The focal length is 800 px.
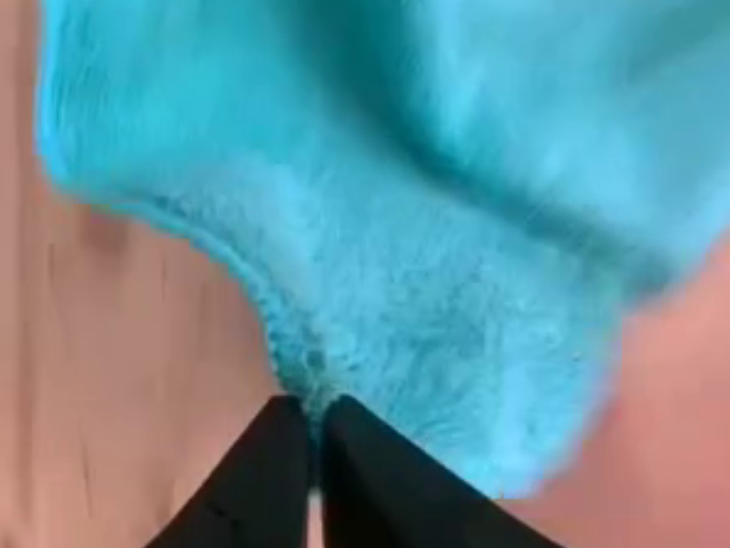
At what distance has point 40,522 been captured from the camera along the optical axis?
8.87 inches

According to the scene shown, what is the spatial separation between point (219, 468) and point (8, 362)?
0.613 feet

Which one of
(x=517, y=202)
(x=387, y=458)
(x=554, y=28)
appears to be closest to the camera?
(x=387, y=458)

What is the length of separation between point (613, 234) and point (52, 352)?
0.17 meters

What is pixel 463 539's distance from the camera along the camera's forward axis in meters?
0.07

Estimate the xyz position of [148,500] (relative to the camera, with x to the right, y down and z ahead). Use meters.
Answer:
(-0.064, 0.067, 0.227)

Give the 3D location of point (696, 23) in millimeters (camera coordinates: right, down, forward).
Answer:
(94, -72, 249)

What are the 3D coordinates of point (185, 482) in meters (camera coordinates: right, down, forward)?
(-0.053, 0.062, 0.229)

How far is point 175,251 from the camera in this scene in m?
0.25

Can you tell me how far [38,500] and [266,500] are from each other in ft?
0.61

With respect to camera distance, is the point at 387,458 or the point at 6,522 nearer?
the point at 387,458

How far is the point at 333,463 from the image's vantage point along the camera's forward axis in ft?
0.29

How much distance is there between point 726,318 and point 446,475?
0.611 ft

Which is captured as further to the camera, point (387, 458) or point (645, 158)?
point (645, 158)

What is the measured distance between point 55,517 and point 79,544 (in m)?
0.01

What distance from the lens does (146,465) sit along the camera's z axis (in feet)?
0.76

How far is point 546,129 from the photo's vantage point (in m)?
0.23

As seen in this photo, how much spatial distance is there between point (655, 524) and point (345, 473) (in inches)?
6.68

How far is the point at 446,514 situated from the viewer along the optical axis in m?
0.07

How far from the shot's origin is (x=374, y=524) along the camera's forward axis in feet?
0.24

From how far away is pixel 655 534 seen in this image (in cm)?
22.5

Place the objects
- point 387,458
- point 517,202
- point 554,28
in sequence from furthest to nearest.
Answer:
point 554,28, point 517,202, point 387,458
